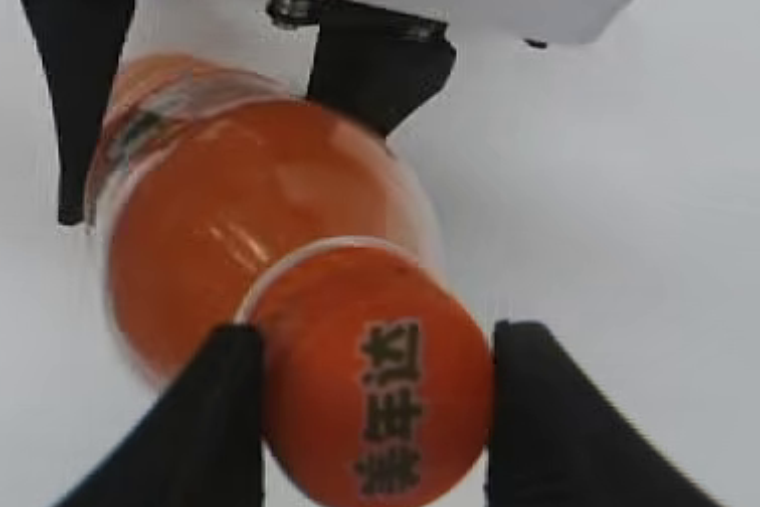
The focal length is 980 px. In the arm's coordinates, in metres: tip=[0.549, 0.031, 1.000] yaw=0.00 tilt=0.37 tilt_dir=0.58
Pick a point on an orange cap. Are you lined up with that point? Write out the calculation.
Orange cap: pixel (376, 397)
Spot straight below the gripper: (381, 405)
Gap right in the image ≈ -0.004 m
Gap up in the image ≈ 0.006 m
Image right, in the arm's axes = (cos(yaw), sin(yaw)) = (cos(0.00), sin(0.00)) = (1.000, 0.000)
Image up, in the arm's axes = (-sin(yaw), cos(yaw)) = (0.000, 1.000)
Move = gap right × image right + gap up × image up = -0.004 × (1.000, 0.000) + 0.006 × (0.000, 1.000) = (-0.004, 0.006) m
Goal = tip + move = (0.549, 0.031) + (-0.004, 0.006) = (0.545, 0.037) m
Length of the move = √((-0.004)² + 0.006²) = 0.007 m
Lined up (within 0.02 m)? 0.007 < 0.02, so yes
